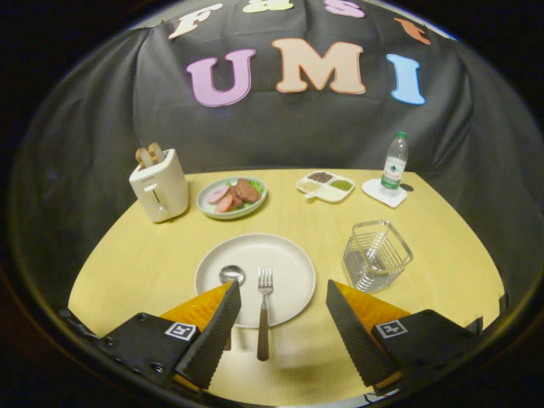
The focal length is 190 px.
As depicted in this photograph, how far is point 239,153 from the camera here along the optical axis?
2.556ft

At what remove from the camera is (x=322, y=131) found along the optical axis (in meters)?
0.68

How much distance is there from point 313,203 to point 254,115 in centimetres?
48.0

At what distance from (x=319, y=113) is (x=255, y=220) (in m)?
0.54

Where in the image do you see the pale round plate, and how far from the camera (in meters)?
(293, 266), 0.312 meters

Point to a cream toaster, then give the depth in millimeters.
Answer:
[159, 185], 421 millimeters

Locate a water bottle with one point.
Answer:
[393, 163]

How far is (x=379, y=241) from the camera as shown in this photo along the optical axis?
283 millimetres

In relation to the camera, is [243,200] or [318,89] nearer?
[243,200]

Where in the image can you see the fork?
(263, 309)

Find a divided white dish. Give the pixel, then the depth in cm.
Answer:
(324,185), 56.8 cm

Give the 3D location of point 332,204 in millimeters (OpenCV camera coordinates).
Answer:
(168, 2, 495)

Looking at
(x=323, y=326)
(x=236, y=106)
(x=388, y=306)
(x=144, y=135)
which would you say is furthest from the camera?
(x=144, y=135)

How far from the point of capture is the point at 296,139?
717 mm

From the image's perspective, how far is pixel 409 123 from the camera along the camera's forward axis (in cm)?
57.8

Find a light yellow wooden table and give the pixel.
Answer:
[148, 266]

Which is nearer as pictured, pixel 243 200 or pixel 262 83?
pixel 243 200

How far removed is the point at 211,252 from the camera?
330 millimetres

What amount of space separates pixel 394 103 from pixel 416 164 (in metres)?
0.36

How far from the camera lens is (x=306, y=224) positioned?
16.90 inches

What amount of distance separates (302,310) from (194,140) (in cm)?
82.9

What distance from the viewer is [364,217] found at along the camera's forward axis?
430mm

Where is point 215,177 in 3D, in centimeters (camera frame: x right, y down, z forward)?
(-23.7, -13.0, 74.7)
